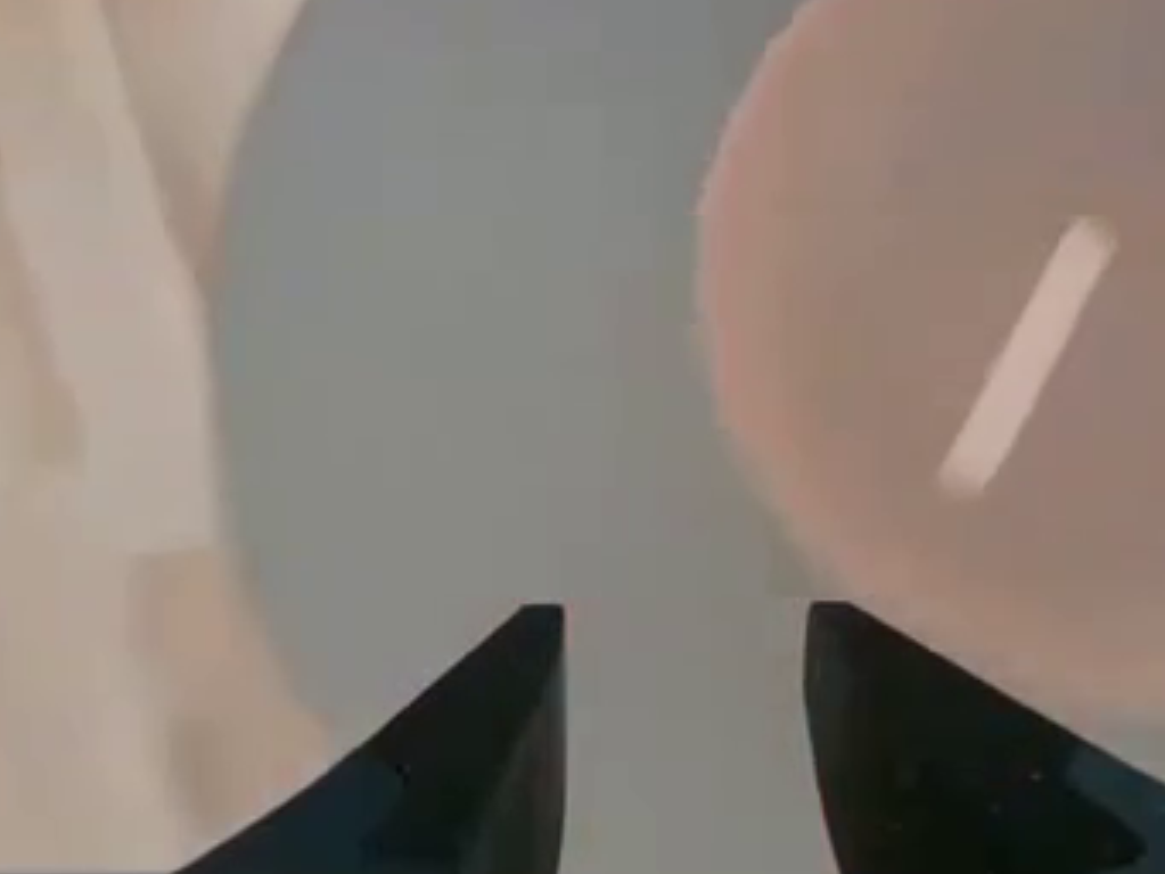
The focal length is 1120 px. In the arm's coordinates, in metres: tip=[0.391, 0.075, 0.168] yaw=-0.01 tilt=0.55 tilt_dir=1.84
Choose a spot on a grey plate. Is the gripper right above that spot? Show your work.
Grey plate: pixel (483, 469)
Where the gripper would land: (756, 645)
Offset right in the image ≈ -0.069 m
Offset up in the image ≈ 0.044 m
Image right, in the arm's axes = (cos(yaw), sin(yaw)) = (cos(-0.01), sin(-0.01)) = (1.000, -0.010)
Image up, in the arm's axes = (-sin(yaw), cos(yaw)) = (0.010, 1.000)
Move = offset right * image right + offset up * image up = -0.069 * (1.000, -0.010) + 0.044 * (0.010, 1.000) = (-0.069, 0.045) m
New position = tip + move = (0.391, 0.075) + (-0.069, 0.045) = (0.322, 0.120) m
Distance to move = sqrt((-0.069)^2 + 0.045^2) = 0.082 m
Lined up (within 0.02 m)? 0.082 >= 0.02, so no
